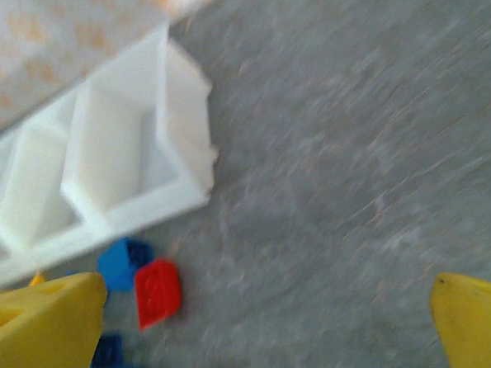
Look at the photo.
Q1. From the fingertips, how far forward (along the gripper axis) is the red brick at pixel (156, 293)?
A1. 12.9 cm

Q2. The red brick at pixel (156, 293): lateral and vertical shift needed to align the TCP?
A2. 9.4 cm left and 14.2 cm down

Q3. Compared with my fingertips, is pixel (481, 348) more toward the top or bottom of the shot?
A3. bottom

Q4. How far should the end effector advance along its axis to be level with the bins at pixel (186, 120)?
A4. 22.0 cm

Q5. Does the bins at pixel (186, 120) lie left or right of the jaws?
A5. left

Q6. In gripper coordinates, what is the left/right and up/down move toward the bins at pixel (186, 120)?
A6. 7.6 cm left and 2.0 cm down

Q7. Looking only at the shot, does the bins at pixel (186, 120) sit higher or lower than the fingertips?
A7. higher

